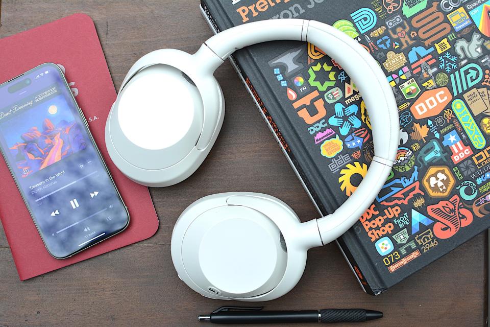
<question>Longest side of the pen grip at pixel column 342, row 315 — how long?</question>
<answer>3.7 centimetres</answer>
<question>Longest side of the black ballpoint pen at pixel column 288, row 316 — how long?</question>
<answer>14.8 centimetres</answer>
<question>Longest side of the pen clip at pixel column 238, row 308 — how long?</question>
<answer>4.3 centimetres</answer>
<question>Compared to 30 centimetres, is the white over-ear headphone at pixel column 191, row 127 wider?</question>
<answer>no</answer>
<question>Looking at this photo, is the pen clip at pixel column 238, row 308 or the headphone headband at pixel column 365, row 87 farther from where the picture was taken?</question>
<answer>the pen clip</answer>
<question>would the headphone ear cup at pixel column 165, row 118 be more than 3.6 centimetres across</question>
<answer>yes</answer>
